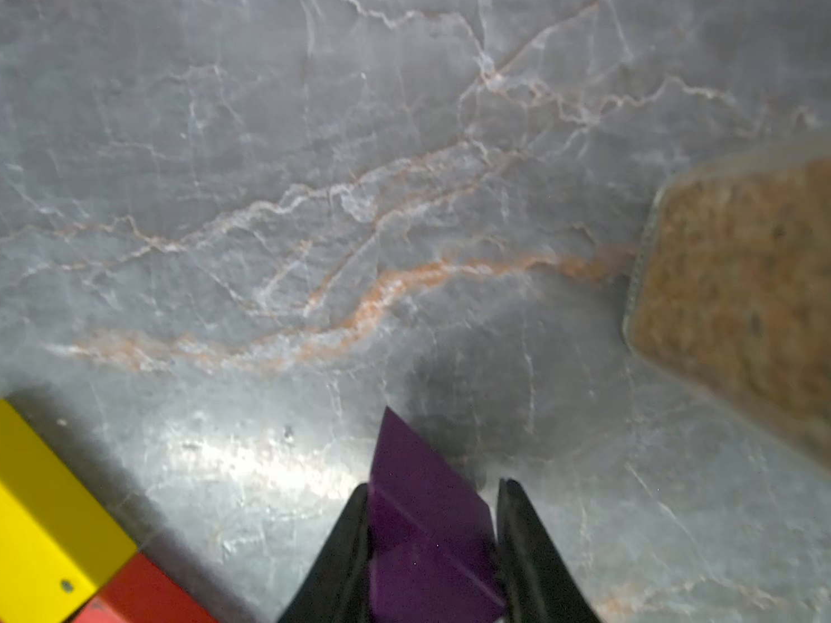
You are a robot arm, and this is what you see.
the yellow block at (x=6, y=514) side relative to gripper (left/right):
left
